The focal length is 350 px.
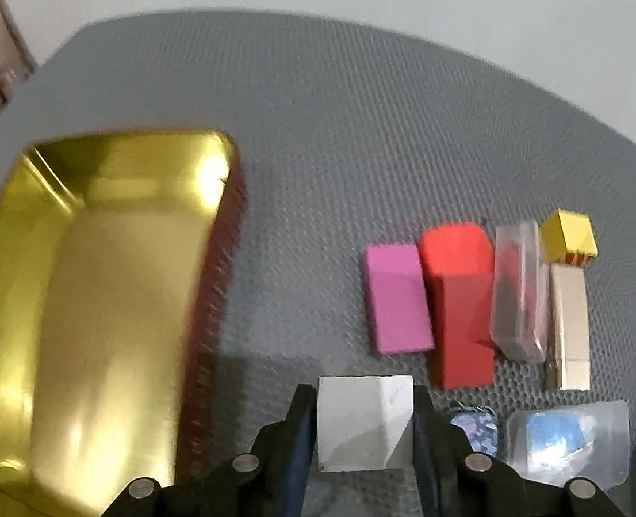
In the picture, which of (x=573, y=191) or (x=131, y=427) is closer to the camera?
(x=131, y=427)

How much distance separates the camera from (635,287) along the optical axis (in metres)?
0.195

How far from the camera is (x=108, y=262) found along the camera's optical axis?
0.644ft

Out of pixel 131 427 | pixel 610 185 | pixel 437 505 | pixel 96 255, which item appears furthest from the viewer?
pixel 610 185

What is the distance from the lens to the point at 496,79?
281mm

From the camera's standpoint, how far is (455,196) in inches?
8.63

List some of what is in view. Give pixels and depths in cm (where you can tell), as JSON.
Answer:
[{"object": "pink block", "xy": [397, 299], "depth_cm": 17.4}, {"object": "yellow cube", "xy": [570, 233]}, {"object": "clear box", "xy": [573, 440]}, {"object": "grey mesh mat", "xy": [366, 144]}, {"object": "clear case", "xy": [521, 293]}, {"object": "open gold-lined tin", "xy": [78, 328], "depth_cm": 18.0}]

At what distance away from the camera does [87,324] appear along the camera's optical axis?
0.181 metres

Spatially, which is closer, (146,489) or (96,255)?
(146,489)

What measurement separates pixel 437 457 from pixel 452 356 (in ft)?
0.298

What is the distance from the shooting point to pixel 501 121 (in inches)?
10.01

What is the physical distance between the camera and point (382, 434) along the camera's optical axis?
9.7cm

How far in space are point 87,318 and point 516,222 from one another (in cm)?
27.9

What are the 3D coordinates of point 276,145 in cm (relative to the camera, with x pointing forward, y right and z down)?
(23.5, -2.9, -7.7)

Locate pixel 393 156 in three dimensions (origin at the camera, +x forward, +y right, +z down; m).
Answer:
(0.232, 0.049, -0.070)

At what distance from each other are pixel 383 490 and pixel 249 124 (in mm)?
246

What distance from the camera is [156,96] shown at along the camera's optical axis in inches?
10.37

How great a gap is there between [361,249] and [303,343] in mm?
63
